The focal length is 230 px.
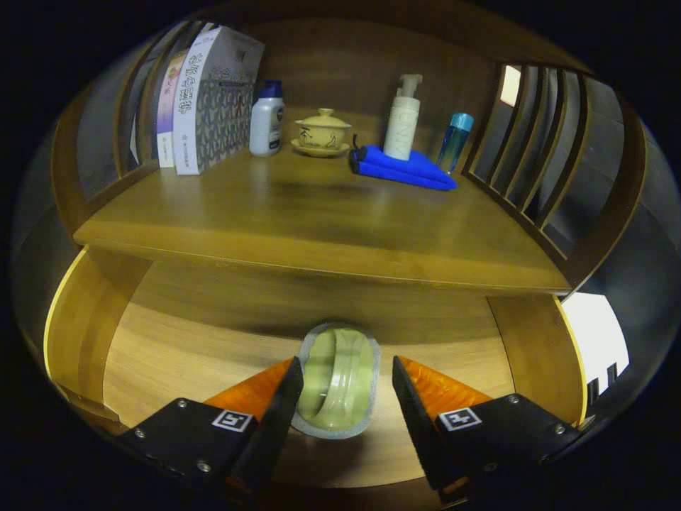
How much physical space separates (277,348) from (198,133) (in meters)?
0.28

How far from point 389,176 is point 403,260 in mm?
167

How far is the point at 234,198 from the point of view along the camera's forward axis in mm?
186

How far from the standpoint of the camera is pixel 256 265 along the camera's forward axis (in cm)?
12.9

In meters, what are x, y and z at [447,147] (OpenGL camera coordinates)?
(0.166, 0.196, -0.301)

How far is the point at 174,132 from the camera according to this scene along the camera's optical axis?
0.571 feet

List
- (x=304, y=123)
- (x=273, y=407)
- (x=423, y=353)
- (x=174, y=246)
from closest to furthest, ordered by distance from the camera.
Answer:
(x=273, y=407) < (x=174, y=246) < (x=423, y=353) < (x=304, y=123)

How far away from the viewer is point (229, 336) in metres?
0.20

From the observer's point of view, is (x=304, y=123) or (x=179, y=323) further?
(x=304, y=123)

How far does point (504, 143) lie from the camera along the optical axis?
0.884 ft

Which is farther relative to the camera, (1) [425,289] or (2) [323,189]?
(2) [323,189]

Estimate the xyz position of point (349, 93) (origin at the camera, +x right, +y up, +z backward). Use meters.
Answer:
(0.013, 0.324, -0.307)

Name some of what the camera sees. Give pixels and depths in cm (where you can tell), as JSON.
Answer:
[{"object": "lidded tea bowl", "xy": [323, 133], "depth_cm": 26.7}, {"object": "countertop stand books", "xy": [204, 99]}, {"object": "folded blue cloth", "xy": [406, 169], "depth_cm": 27.0}, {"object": "pump bottle", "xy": [403, 121], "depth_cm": 27.9}, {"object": "blue tumbler", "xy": [455, 141], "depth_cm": 28.4}, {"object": "wooden drawer", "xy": [183, 355], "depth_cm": 17.0}]

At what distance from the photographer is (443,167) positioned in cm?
32.7

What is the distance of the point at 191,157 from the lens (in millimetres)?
202

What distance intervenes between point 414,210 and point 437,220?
25 millimetres

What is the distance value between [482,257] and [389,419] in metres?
0.19

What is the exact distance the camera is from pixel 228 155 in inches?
10.93
